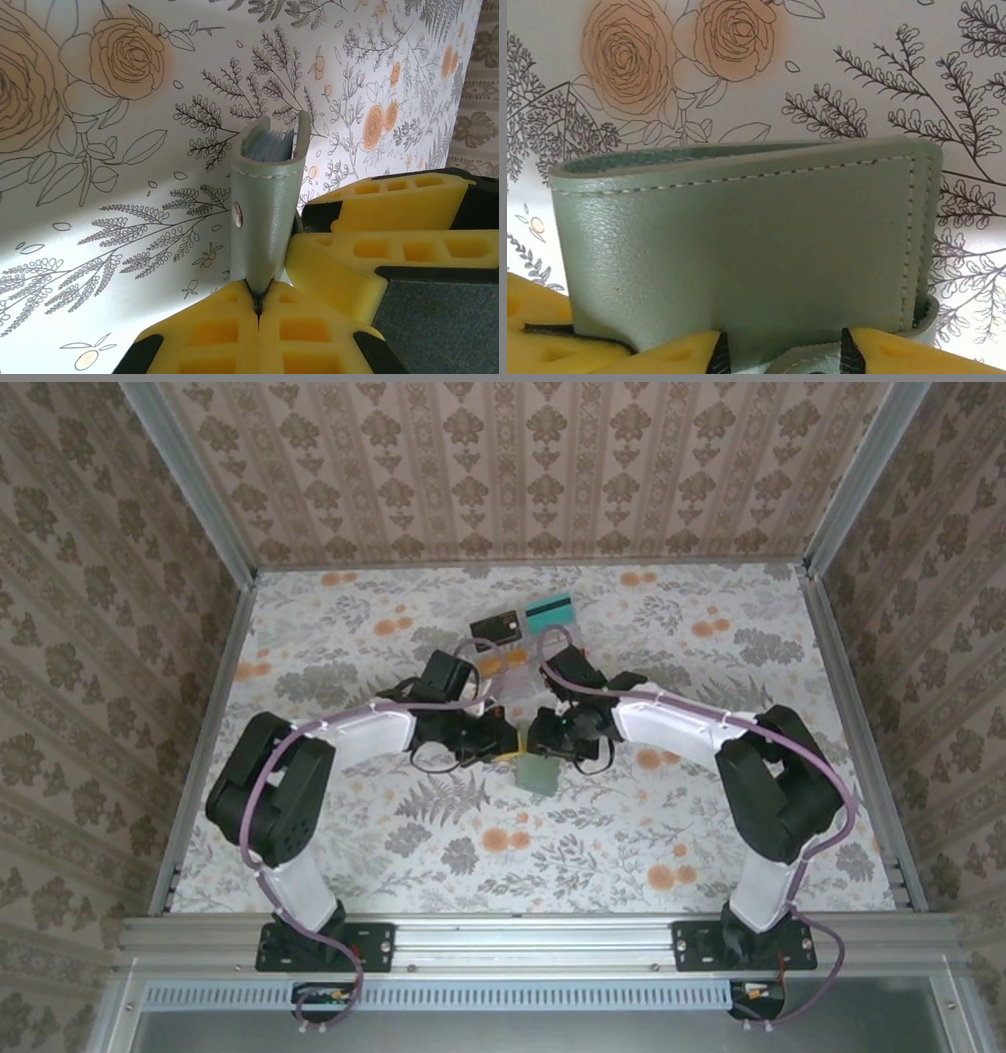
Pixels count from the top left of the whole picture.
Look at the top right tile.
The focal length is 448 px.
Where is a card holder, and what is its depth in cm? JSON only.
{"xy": [741, 248], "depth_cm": 8.4}
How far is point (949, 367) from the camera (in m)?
0.071
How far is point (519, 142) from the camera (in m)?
0.180
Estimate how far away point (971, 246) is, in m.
0.116
